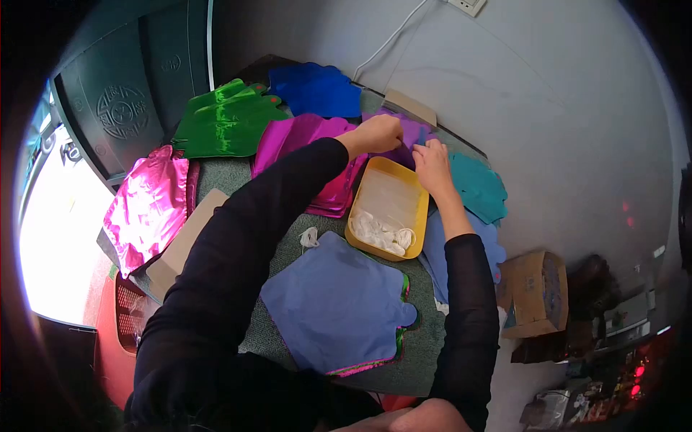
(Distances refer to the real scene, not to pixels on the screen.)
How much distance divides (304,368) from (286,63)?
0.816 meters

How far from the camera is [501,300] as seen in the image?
3.809 ft

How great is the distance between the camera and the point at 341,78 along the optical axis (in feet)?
1.889

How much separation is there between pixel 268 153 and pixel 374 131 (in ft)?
0.675

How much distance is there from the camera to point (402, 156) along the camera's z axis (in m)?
0.499

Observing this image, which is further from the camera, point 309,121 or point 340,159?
point 309,121

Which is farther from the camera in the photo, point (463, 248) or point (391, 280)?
point (391, 280)

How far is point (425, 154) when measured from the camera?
390 mm

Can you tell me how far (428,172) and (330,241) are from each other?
213mm

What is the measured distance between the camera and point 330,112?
551 mm

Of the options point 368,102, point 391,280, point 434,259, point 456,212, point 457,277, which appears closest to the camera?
point 457,277

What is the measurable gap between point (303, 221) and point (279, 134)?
0.630 ft

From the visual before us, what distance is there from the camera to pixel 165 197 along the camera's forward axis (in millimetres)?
288

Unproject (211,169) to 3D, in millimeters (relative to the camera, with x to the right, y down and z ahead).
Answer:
(-294, -99, 364)

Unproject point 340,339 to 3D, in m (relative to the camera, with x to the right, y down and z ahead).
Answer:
(-0.029, 0.194, 0.318)

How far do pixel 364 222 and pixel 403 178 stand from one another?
0.128 m

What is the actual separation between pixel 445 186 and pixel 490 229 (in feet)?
0.785

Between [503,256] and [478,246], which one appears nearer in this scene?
[478,246]

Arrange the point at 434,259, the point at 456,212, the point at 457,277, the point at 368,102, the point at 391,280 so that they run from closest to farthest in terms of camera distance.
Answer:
the point at 457,277 → the point at 456,212 → the point at 391,280 → the point at 434,259 → the point at 368,102

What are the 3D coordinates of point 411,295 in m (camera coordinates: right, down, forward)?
(0.100, 0.145, 0.392)

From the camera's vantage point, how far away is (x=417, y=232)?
405mm

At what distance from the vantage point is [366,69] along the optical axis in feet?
1.999

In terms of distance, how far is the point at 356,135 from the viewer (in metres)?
0.337
